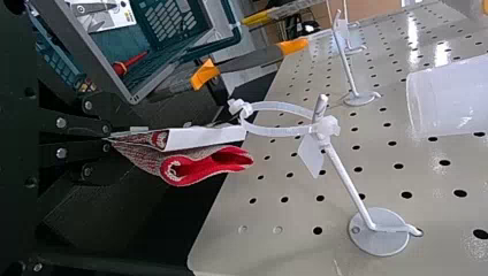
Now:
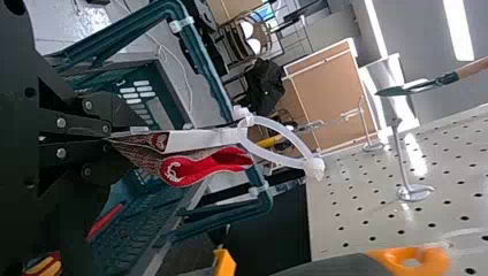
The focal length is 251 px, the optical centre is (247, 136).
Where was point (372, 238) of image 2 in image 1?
[312, 74]
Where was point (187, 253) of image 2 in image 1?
[195, 103]
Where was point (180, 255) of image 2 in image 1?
[189, 102]
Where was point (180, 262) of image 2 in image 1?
[189, 107]
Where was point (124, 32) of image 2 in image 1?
out of view
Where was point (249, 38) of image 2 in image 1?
out of view
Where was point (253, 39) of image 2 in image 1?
out of view
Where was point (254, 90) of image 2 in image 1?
out of view
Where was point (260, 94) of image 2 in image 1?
out of view
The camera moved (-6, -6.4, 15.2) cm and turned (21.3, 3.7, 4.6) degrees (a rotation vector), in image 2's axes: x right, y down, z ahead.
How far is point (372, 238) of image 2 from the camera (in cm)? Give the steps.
Match in image 1: (312, 74)
Lens distortion: small
Without the rotation = (312, 74) rotated by (-21.3, -3.7, -4.6) degrees = (292, 165)
Parallax in x = 292 - 372 = -80 px
Pixels from centre = 292 - 247 = 45 px
Depth = (focal length * move right - pixels from centre * move ahead) / parallax = (251 * (-6) - 45 * 15.2) / (-80) = (-1506 - 684) / (-80) = -2190 / (-80) = 27.4 cm
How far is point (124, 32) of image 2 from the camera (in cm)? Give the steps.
Match in image 1: out of view, so can't triangulate
Depth ~ 20.8 cm
